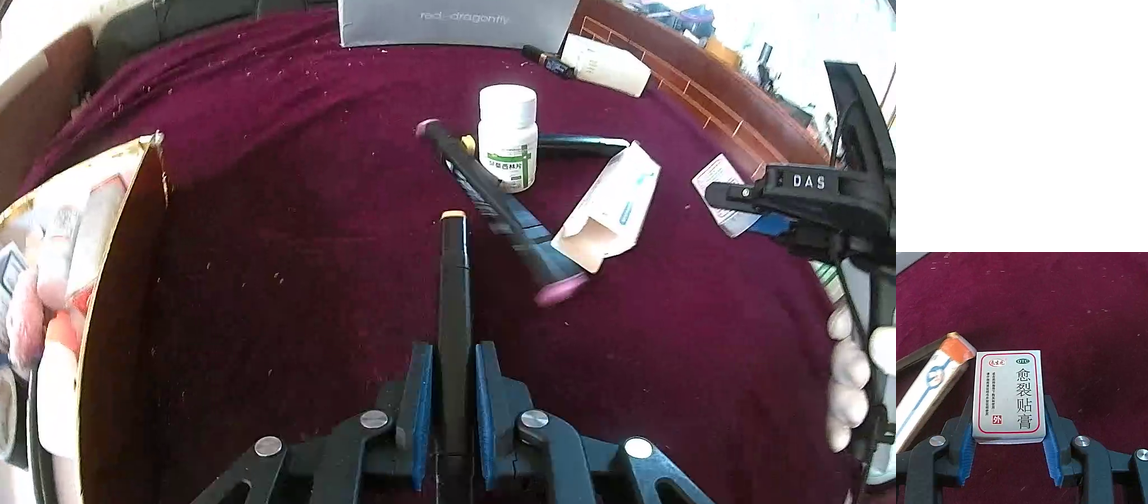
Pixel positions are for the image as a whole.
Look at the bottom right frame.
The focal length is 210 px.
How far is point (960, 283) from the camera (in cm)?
24.0
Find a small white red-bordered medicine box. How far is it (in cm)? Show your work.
Position in the image: (1008, 394)
Edges: (1006, 350), (1009, 443)
Size in the image = √((1009 - 1006)² + (443 - 350)²) = 93 px
Physical size ≈ 4.5 cm
Distance from the camera = focal length · physical size / size in the image = 210 · 4.5 / 93 = 10.2 cm
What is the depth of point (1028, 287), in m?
0.195
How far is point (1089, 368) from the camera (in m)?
0.135
